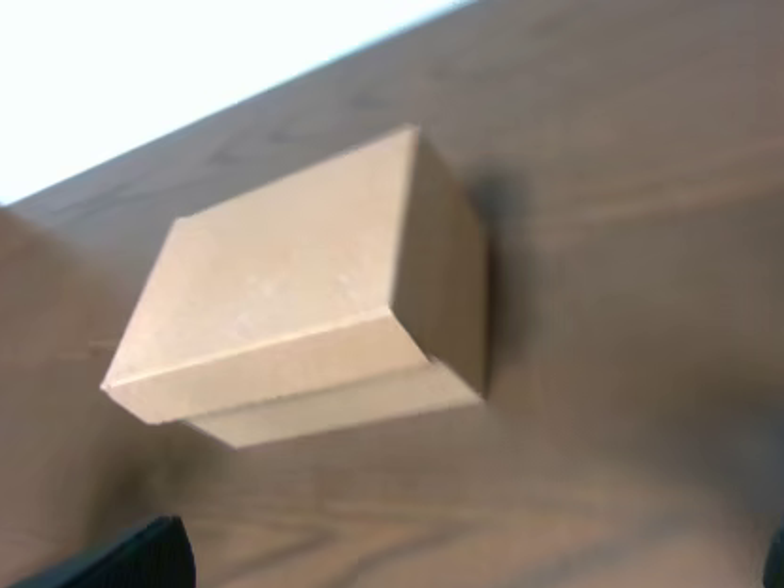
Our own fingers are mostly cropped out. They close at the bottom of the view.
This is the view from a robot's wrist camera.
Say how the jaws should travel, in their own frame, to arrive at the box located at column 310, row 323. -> The gripper should go 8.0 centimeters to the left, 4.5 centimeters down and 19.7 centimeters forward.
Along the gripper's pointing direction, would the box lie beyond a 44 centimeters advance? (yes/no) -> no
